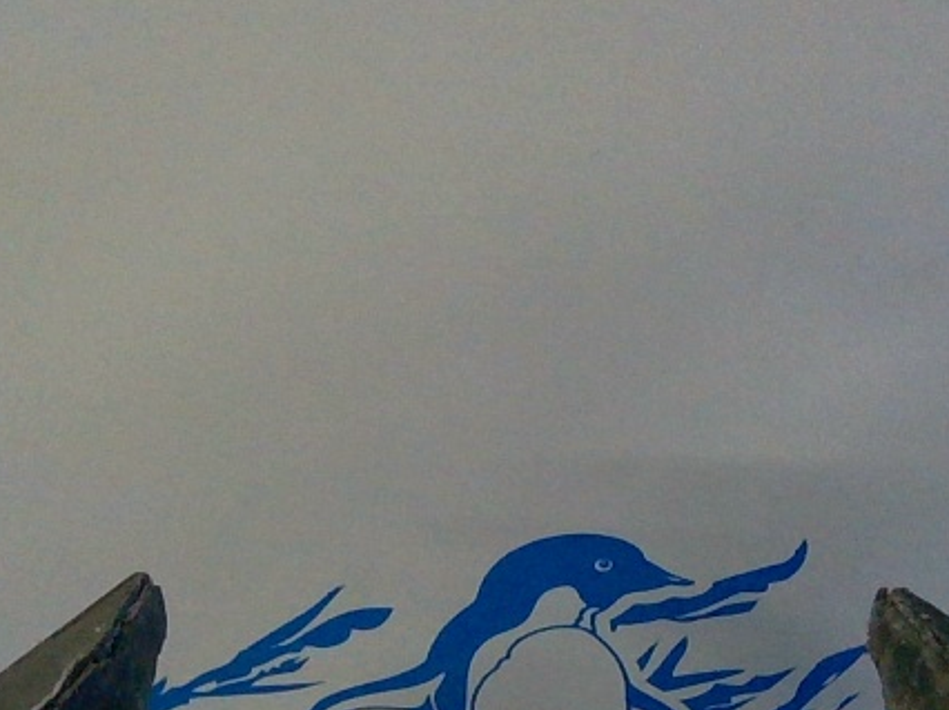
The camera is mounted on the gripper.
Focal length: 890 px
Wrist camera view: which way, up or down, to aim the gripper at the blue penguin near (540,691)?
Go down.

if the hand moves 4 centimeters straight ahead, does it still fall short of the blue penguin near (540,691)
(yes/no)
yes

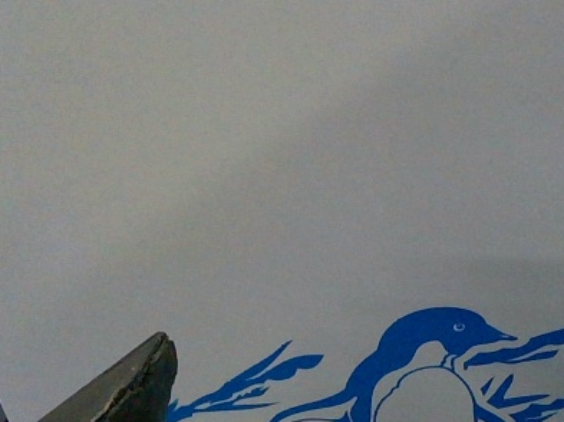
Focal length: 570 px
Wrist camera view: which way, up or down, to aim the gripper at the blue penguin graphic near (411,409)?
Go down.

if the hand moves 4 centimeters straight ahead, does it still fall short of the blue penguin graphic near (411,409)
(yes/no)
yes

